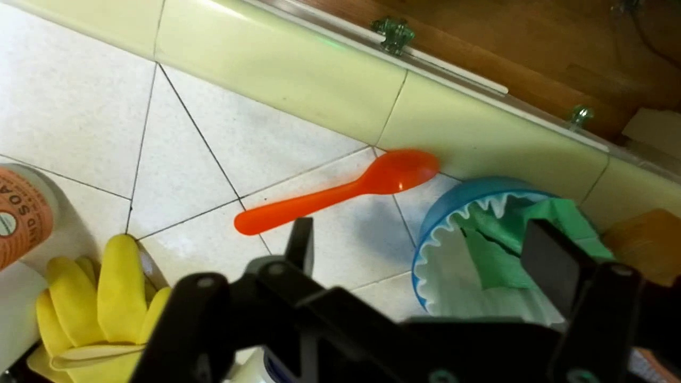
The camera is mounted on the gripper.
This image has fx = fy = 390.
How far does point x=641, y=19 sit from the small blue bowl at x=443, y=206?
roughly 123.8 cm
Tell me the distance from the viewpoint to the small blue bowl at x=443, y=206.
roughly 25.4 cm
What's the camera depth reading for the orange spoon at x=341, y=197?
roughly 28.6 cm
Which has the larger distance to the camera, point x=509, y=240 or point x=641, y=19?
point x=641, y=19
Not the pixel distance, the real one: how far is the orange spoon at x=341, y=197 from point x=629, y=90?
roughly 127.5 cm
